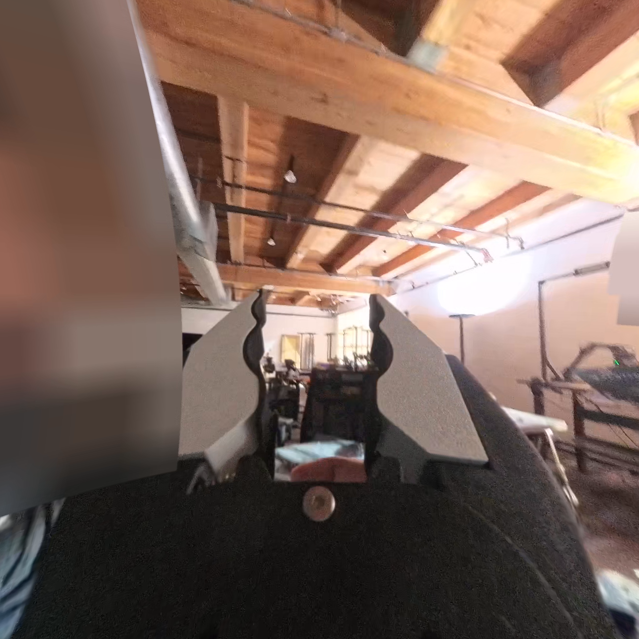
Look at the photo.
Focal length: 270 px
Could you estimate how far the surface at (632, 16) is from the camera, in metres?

1.71

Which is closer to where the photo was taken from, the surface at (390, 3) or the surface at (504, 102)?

surface at (390, 3)

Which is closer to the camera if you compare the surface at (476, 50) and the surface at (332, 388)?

surface at (332, 388)

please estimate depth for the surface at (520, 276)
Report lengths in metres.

3.93

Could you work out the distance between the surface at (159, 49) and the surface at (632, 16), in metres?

2.92

